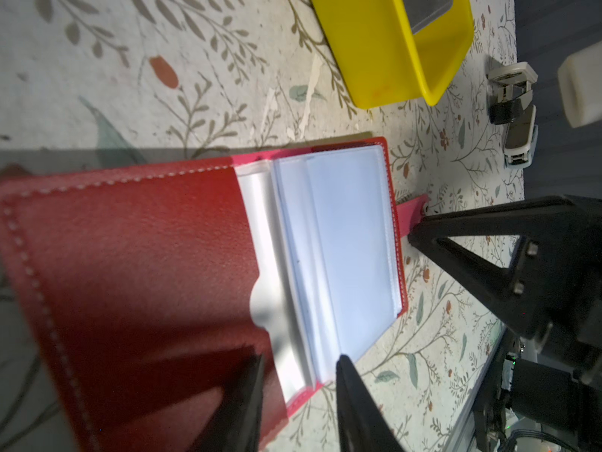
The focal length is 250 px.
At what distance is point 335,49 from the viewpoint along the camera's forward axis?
127 mm

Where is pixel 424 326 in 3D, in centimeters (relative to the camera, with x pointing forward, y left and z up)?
(20.0, -9.6, -7.3)

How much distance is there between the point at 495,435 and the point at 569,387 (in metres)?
0.094

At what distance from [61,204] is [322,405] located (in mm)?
129

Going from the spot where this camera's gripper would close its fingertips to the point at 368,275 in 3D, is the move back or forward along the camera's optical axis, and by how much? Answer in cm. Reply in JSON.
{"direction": "forward", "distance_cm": 3.9}

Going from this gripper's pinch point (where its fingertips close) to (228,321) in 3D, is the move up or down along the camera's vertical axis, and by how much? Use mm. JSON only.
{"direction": "up", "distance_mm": 20}

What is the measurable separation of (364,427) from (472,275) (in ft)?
0.400

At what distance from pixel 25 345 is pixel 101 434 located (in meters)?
0.027

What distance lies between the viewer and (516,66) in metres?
0.297

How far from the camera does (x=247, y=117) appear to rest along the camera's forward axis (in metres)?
0.099

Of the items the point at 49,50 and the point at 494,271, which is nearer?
the point at 49,50

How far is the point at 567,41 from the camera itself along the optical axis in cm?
43.8

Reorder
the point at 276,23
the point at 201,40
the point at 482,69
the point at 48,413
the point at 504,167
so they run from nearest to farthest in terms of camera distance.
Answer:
the point at 48,413, the point at 201,40, the point at 276,23, the point at 482,69, the point at 504,167

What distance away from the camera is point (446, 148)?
0.234 metres

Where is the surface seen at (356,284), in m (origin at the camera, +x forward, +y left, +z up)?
(0.129, -0.028, -0.028)

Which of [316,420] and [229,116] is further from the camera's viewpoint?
[316,420]

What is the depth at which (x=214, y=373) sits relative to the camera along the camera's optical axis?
8.2cm

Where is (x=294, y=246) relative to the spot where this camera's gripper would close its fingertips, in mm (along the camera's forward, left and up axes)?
(9, 1, 42)

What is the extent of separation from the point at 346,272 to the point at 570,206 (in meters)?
0.107

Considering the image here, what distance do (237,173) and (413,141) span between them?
0.154 metres

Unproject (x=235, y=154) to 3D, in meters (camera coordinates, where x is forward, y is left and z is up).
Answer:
(0.095, 0.025, 0.025)

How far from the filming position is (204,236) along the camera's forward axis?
0.079 m

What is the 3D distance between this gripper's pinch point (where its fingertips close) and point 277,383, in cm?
1.1

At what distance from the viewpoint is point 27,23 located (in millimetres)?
59

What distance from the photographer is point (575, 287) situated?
11.5 cm

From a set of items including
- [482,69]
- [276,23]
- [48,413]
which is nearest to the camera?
[48,413]

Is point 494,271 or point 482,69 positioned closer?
point 494,271
